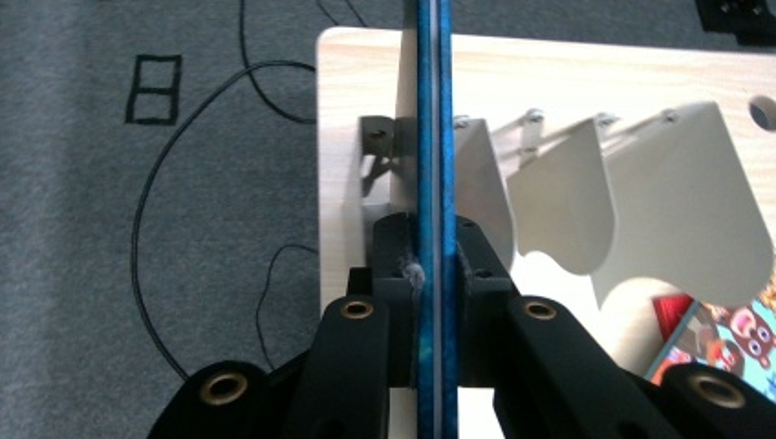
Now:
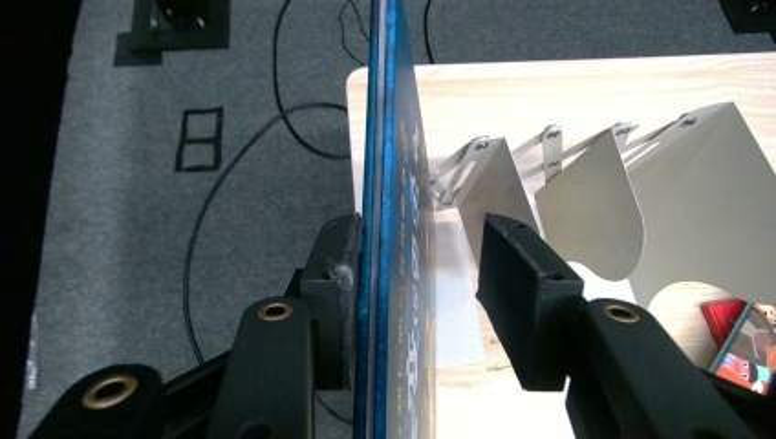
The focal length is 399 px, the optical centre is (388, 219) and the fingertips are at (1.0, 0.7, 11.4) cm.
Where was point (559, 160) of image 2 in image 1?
[536, 146]
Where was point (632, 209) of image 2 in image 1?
[604, 202]
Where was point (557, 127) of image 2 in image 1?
[539, 111]
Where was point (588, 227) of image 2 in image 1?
[558, 217]
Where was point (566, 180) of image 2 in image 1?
[541, 167]
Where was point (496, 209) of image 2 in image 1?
[469, 188]
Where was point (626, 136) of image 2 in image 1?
[608, 128]
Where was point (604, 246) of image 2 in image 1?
[572, 237]
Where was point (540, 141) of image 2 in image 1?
[521, 125]
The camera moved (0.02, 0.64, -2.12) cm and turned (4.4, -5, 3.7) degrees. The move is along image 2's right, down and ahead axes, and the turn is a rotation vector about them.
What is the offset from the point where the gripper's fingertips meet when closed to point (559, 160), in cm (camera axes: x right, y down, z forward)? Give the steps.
In image 1: (536, 146)
Lens distortion: small
Corrected for the turn = (536, 146) rotated by (-4.4, 5, -3.7) degrees = (571, 164)
Parallax in x = 571 - 559 = 12 px
Pixels from centre = 571 - 388 = 183 px
Depth = (focal length × move right - pixels from centre × move ahead) / parallax = (399 × 0.02 - 183 × (-2.12)) / 12 = (7.98 - (-387.96)) / 12 = 395.94 / 12 = 33.0 cm
Right of the camera = (x - centre x) × depth / focal length = (559 - 388) × 33.0 / 399 = 14.1 cm
Down from the camera = (y - centre y) × depth / focal length = (160 - 219) × 33.0 / 399 = -4.9 cm
From the fingertips = (right, down, depth) - fingertips = (14.1, -4.9, 33.0) - (1.0, 0.7, 11.4) = (13.1, -5.6, 21.6) cm
Between the fingers? no
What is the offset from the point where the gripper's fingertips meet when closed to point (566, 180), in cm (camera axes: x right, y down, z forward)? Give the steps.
In image 1: (541, 167)
Lens distortion: small
Corrected for the turn = (541, 167) rotated by (-4.4, 5, -3.7) degrees = (578, 185)
Parallax in x = 578 - 566 = 12 px
Pixels from centre = 578 - 388 = 190 px
Depth = (focal length × move right - pixels from centre × move ahead) / parallax = (399 × 0.02 - 190 × (-2.12)) / 12 = (7.98 - (-402.8)) / 12 = 410.78 / 12 = 34.2 cm
Right of the camera ≈ 15.4 cm
Down from the camera ≈ -3.4 cm
From the fingertips = (right, down, depth) - fingertips = (15.4, -3.4, 34.2) - (1.0, 0.7, 11.4) = (14.4, -4.1, 22.8) cm
Between the fingers? no
